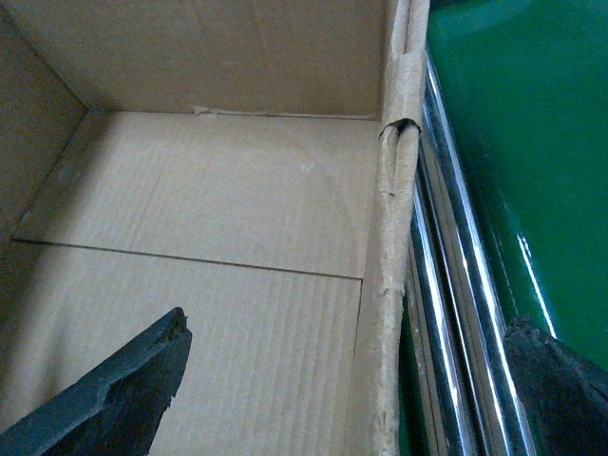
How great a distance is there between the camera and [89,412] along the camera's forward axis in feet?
0.212

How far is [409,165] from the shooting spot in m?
0.111

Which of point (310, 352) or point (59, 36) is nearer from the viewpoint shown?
point (310, 352)

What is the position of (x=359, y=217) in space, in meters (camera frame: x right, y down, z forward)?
(0.037, -0.014, 0.294)

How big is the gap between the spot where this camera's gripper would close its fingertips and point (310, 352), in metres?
0.163

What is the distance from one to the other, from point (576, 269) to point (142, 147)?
14.58 inches

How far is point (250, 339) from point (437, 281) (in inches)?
5.24

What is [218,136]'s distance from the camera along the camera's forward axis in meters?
0.345

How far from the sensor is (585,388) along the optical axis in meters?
0.076

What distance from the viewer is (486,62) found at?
371 millimetres

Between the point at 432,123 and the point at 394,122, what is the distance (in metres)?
0.221

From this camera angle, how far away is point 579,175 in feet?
1.009

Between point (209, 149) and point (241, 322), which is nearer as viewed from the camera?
point (241, 322)

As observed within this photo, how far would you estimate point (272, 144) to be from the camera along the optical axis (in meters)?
0.334

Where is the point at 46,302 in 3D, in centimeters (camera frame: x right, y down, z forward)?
(-20.3, 5.2, 29.0)

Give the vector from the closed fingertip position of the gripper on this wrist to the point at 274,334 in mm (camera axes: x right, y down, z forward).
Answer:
(-35, 46, 161)

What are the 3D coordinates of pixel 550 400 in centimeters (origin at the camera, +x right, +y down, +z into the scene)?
(5.1, 3.6, 8.2)

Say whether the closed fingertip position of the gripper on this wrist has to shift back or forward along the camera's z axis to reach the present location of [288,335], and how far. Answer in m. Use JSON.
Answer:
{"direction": "forward", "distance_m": 0.159}

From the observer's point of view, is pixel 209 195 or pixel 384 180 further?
pixel 209 195

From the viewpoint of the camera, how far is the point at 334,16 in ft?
0.814

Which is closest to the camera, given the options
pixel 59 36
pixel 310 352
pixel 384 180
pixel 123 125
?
pixel 384 180

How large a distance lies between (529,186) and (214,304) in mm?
264

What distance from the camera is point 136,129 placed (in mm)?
360

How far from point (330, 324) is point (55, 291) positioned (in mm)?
214

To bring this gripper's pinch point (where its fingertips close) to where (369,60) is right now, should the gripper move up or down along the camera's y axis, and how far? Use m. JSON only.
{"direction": "up", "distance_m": 0.148}

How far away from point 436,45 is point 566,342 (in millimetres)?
298

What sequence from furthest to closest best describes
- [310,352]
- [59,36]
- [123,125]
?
[123,125] > [59,36] > [310,352]
